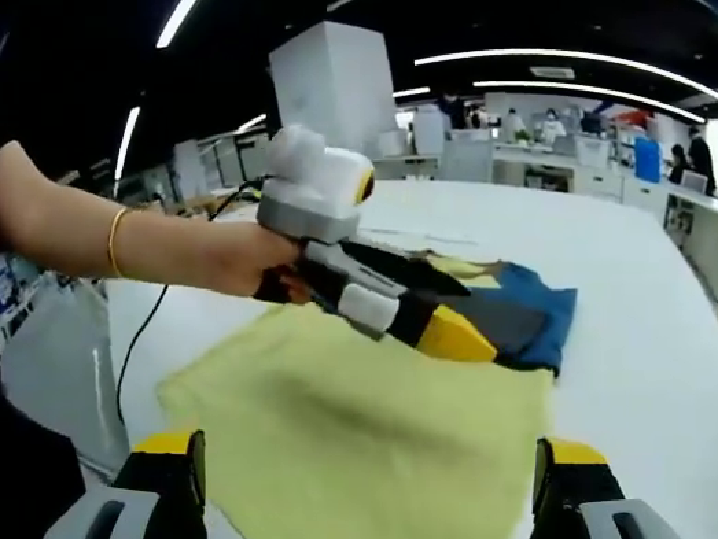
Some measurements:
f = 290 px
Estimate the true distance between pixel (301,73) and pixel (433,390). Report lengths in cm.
It's about 352.8 cm.
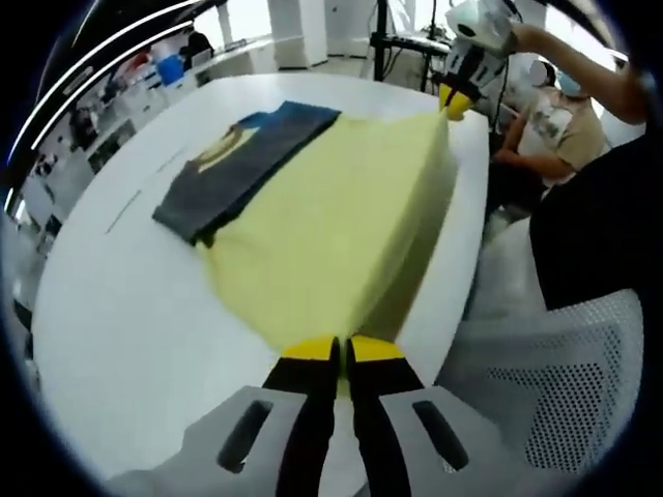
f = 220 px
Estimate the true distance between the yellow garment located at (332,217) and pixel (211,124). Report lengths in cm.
It's about 44.4 cm.
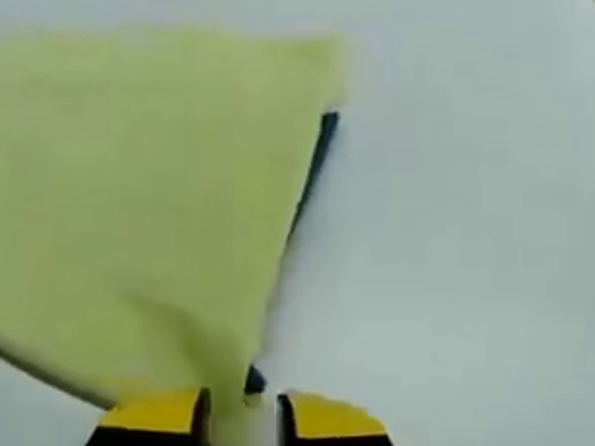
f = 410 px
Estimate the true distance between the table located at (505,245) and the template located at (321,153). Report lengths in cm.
It's about 9.4 cm.
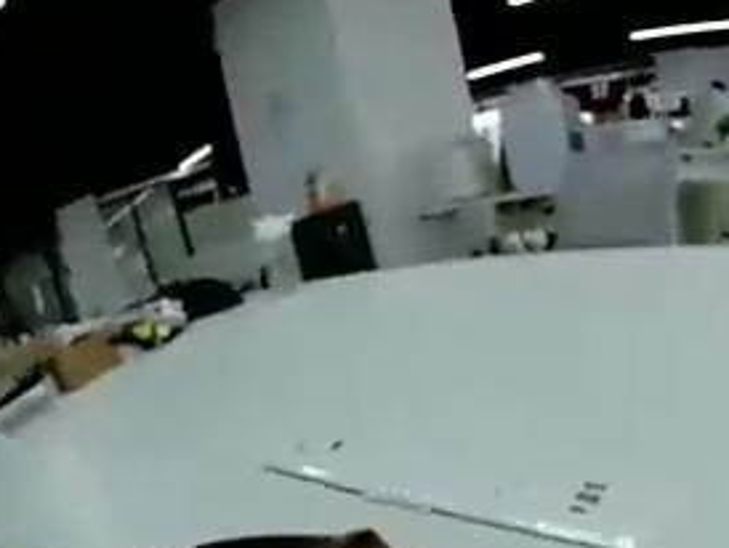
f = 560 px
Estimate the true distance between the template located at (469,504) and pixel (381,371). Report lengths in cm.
It's about 26.7 cm.
